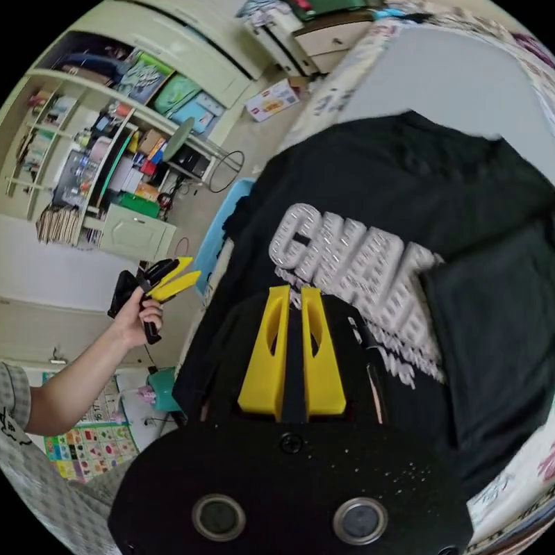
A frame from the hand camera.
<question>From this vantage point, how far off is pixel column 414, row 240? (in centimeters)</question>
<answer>about 26.7 cm</answer>
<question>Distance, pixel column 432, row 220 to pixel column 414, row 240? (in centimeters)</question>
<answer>about 4.9 cm</answer>
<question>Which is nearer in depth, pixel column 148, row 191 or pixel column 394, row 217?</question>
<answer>pixel column 394, row 217</answer>
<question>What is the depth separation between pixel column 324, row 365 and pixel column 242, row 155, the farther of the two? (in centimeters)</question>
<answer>about 187.5 cm</answer>
